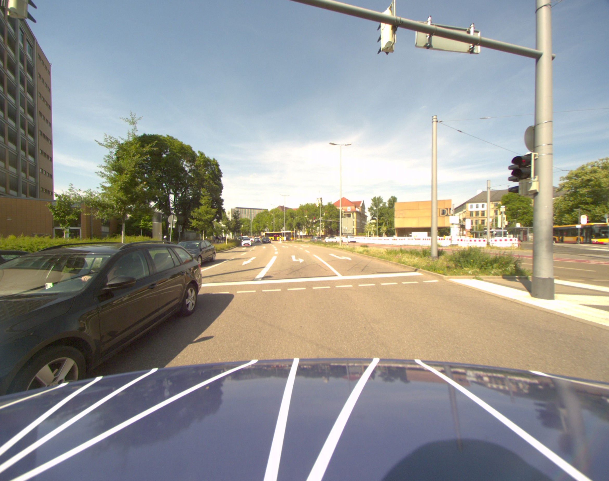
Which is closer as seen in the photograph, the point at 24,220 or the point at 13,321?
the point at 13,321

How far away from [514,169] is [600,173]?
88.0 m

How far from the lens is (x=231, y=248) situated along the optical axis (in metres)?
32.2

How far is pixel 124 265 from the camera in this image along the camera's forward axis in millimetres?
3103

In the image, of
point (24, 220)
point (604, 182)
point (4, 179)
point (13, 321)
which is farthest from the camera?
point (604, 182)

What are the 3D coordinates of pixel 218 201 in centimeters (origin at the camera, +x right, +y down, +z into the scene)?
(-1576, -722, 4275)

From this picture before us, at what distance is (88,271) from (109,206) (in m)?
10.2

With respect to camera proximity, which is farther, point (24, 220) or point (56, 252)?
point (24, 220)

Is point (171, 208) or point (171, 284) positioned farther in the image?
point (171, 208)

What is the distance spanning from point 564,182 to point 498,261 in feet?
283

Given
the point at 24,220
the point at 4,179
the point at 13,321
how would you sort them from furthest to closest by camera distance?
the point at 4,179
the point at 24,220
the point at 13,321

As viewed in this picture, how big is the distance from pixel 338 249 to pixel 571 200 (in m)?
80.4

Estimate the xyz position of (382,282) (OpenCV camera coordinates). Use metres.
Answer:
(2.62, 1.41, 8.01)

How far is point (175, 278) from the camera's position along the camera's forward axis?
416 centimetres

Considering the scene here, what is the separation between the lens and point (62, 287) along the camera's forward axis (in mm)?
3280

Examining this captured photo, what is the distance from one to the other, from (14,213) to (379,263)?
32.2 m

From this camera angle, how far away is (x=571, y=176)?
2610 inches

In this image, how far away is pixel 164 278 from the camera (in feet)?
13.4

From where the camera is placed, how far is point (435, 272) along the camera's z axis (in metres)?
8.56

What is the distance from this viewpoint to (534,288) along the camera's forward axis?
17.5 feet

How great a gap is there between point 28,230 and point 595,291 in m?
37.6

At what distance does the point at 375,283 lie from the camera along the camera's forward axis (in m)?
7.91

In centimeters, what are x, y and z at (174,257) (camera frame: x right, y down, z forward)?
(-256, 33, 456)
